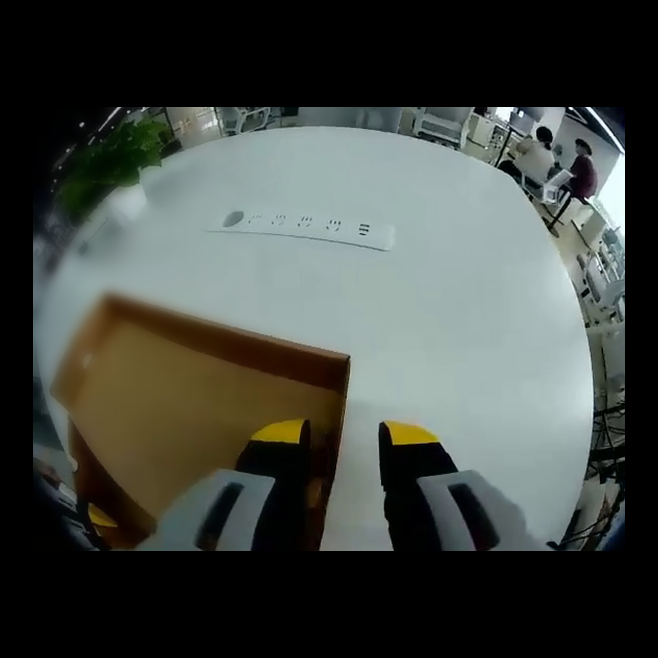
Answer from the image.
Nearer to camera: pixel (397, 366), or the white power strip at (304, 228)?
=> pixel (397, 366)
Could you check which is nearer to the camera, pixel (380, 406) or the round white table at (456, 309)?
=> pixel (380, 406)
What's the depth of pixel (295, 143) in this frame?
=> around 45.7 cm
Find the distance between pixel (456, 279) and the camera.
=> around 24.7 cm
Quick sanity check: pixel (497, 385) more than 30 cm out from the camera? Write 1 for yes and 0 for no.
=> 0
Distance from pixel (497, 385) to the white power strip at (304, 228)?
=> around 32.1 cm
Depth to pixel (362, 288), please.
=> around 24.3 cm
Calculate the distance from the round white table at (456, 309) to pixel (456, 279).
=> around 4.7 cm
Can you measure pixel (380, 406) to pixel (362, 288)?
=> around 12.9 cm
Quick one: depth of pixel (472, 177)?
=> around 38.4 cm
